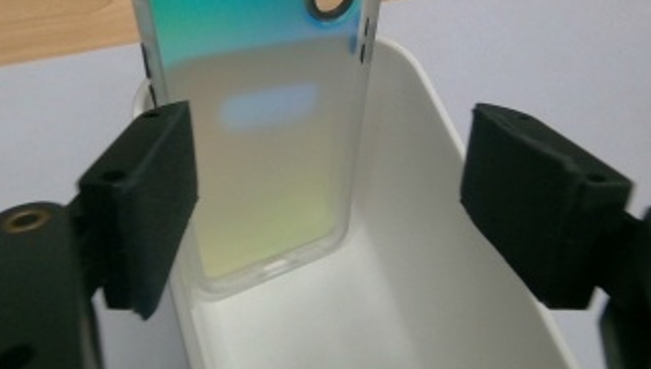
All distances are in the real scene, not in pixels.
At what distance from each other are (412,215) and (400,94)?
0.05 meters

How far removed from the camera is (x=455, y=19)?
31.0 centimetres

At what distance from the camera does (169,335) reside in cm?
18.9

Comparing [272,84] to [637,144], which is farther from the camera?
[637,144]

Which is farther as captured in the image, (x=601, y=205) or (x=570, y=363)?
(x=570, y=363)

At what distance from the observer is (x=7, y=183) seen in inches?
7.93

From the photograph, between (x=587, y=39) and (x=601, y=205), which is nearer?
(x=601, y=205)

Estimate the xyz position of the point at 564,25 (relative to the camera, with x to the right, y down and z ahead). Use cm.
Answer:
(17.6, -11.8, 33.0)

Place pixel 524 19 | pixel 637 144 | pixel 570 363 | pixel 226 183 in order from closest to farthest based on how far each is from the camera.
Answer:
1. pixel 570 363
2. pixel 226 183
3. pixel 637 144
4. pixel 524 19

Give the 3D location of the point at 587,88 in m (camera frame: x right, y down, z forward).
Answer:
(0.177, -0.066, 0.306)

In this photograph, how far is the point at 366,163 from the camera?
7.97 inches

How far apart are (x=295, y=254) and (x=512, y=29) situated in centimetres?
23.1

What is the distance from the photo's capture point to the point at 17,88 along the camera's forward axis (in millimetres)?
224

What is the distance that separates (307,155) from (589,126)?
20.6 cm

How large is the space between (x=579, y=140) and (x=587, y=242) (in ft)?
0.76

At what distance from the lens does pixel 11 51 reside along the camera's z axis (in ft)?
0.84

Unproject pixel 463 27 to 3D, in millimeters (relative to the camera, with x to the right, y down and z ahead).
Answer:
(95, -109, 308)

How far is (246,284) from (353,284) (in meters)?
0.05

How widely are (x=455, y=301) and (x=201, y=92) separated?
4.61 inches

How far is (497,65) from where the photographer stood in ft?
0.98

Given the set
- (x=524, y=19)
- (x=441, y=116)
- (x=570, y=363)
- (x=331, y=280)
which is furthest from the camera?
(x=524, y=19)

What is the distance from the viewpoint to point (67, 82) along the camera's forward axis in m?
0.23

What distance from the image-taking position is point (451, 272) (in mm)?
162
